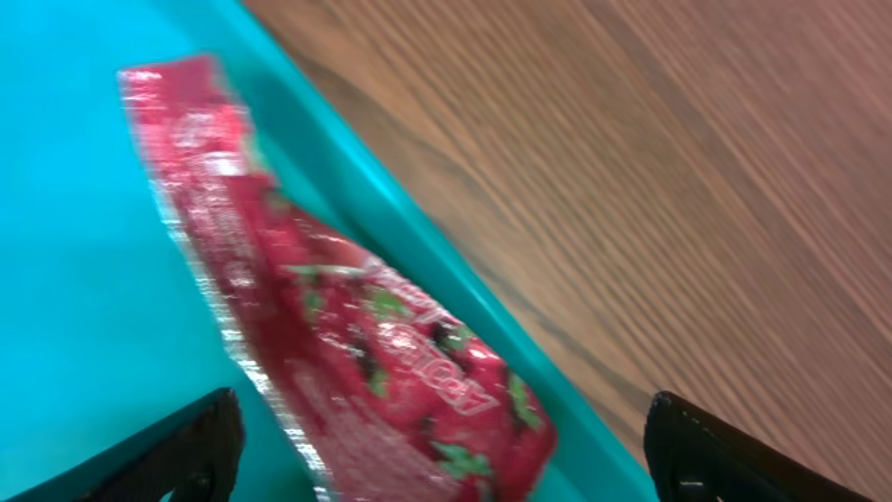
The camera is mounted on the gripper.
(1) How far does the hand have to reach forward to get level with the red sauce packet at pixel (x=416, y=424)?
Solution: ~12 mm
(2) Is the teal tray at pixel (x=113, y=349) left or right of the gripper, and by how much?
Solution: 85 mm left
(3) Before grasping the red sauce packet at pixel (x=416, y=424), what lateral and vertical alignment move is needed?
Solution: 6 mm left / 15 mm down
